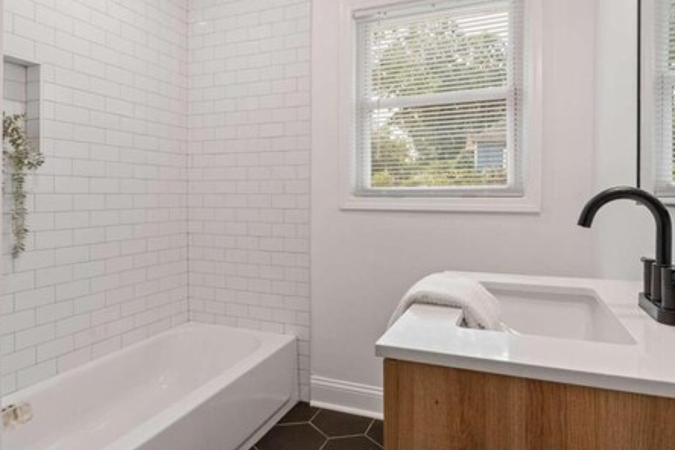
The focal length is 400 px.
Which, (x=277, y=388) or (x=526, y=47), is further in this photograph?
(x=277, y=388)

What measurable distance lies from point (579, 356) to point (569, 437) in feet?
0.42

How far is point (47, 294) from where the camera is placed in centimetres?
200

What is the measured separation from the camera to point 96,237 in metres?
2.19

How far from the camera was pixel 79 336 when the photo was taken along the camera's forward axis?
84.9 inches

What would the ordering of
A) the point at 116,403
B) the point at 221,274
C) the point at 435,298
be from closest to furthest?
1. the point at 435,298
2. the point at 116,403
3. the point at 221,274

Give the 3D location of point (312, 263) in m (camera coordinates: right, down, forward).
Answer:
(-0.14, 0.22, 2.39)

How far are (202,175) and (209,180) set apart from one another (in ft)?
0.20

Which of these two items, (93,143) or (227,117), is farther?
(227,117)

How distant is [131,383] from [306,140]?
1663 mm

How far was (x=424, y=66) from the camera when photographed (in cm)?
214

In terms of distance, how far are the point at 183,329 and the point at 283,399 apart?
81 cm

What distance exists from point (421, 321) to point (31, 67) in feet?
6.91

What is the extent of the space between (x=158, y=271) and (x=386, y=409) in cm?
213

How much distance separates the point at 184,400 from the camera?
1.75 m

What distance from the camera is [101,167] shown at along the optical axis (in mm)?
2182

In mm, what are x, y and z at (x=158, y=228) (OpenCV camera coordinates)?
(-1099, 12, 2549)

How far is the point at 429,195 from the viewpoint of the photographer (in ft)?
7.04

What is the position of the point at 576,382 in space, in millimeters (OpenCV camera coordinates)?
(382, 247, 657)

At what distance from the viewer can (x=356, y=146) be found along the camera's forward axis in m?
2.28

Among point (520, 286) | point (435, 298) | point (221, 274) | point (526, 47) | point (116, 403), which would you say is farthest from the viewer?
point (221, 274)

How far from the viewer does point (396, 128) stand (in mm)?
2228

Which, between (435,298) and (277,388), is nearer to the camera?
(435,298)
